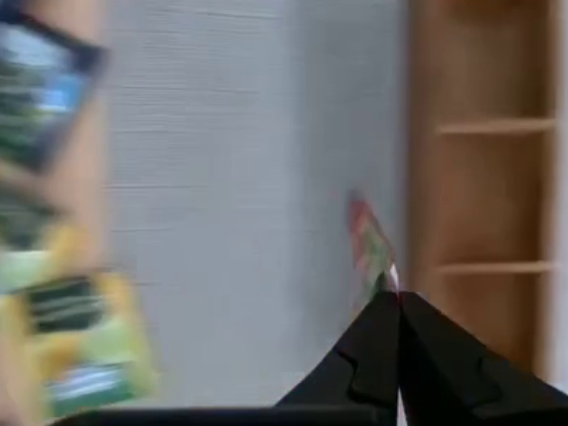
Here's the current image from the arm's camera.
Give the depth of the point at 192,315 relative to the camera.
27.8cm
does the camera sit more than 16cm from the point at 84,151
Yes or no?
yes
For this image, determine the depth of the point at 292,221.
27.8cm
